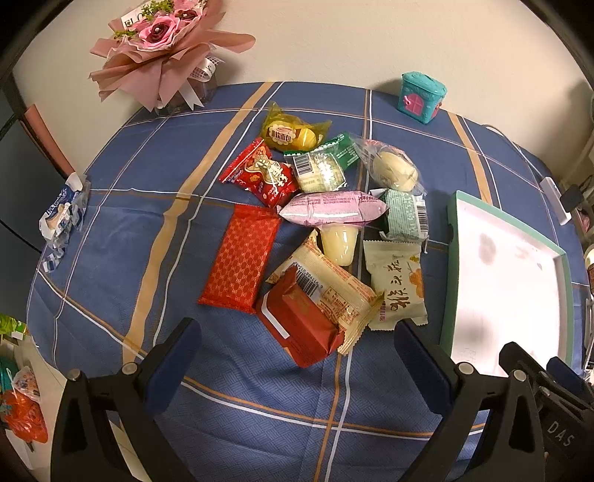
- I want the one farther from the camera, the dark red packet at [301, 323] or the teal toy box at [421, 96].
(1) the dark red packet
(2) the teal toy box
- (2) the teal toy box
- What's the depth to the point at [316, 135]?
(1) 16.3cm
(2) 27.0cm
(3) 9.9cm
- (2) 27.0cm
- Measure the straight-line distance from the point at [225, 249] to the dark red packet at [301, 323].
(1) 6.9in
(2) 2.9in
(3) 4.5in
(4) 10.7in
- (3) 4.5in
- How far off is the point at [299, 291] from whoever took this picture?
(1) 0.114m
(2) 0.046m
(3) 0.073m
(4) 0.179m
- (4) 0.179m
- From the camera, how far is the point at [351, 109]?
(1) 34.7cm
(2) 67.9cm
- (1) 34.7cm
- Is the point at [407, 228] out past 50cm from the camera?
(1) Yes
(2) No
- (2) No
